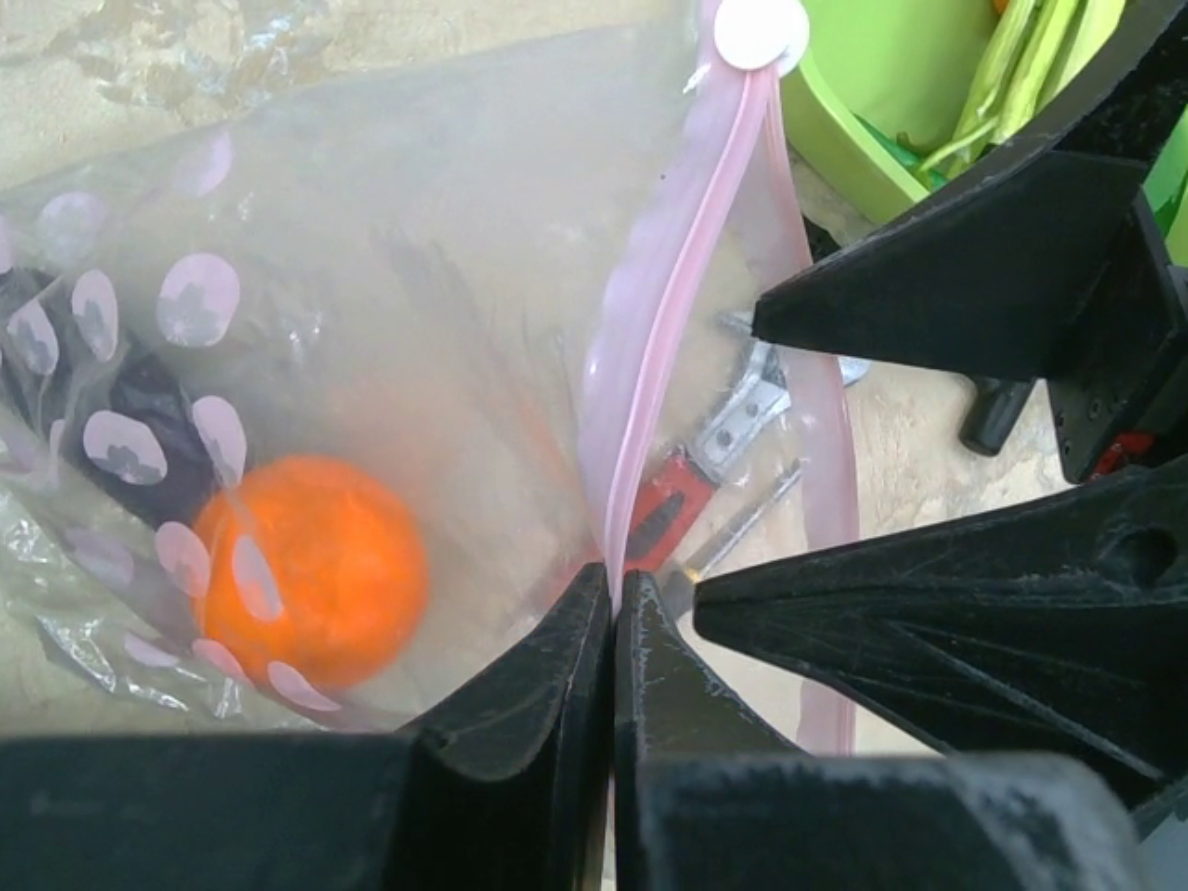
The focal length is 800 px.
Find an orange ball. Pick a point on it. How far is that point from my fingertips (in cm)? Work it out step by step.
Where the fingertips would meet: pixel (620, 582), depth ≈ 14.8 cm
Orange ball: pixel (312, 604), depth ≈ 25.7 cm
Ahead = object depth - fingertip depth = 25.7 - 14.8 = 10.9 cm
Right of the fingertips ≈ -10.5 cm
Down from the fingertips ≈ 2.5 cm
Distance = √(ahead² + right² + down²) = √(10.9² + (-10.5)² + 2.5²) = 15.3 cm
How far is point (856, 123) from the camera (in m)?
0.341
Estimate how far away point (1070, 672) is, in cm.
13.0
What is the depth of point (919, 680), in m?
0.142
